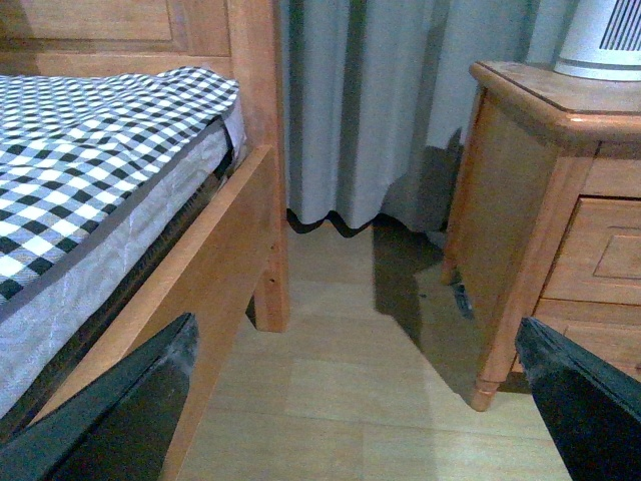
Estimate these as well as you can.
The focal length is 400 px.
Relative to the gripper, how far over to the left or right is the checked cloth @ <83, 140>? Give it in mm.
190 mm to the left
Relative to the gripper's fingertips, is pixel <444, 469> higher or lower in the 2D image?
lower
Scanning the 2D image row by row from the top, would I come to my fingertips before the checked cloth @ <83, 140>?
no
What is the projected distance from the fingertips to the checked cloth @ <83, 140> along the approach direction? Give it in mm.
227 mm
